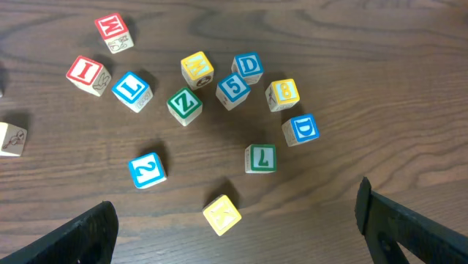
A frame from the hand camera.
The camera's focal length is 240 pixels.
Which has less clearance from the photo's bottom edge, the blue-edged cube at 145,166 or the yellow cube turned cornerwise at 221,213?
Answer:
The yellow cube turned cornerwise
Which half of the frame is the better place to drop a tool that must not touch the blue-edged cube at 145,166, left or right?
Answer:
Right
In the camera's view, should the gripper head left or right to get from the blue-edged cube at 145,166 to the yellow cube turned cornerwise?
Answer:
Right
A horizontal line sweeps down the photo from the top edge. Which of the yellow cube turned cornerwise or the blue-edged cube at 145,166 does it touch first?
Answer:
The blue-edged cube
